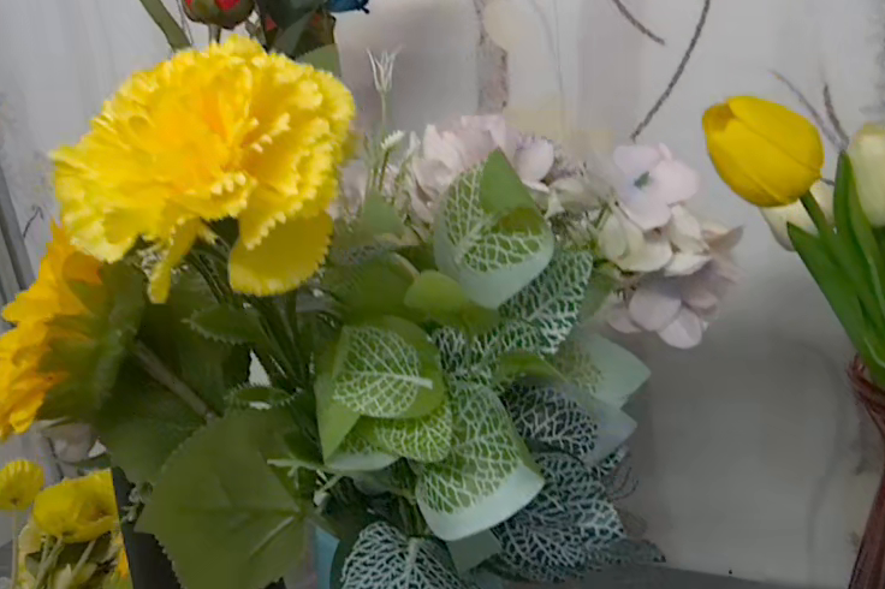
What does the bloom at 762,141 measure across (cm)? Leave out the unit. 4.0
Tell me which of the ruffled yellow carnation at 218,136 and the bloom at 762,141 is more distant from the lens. bloom
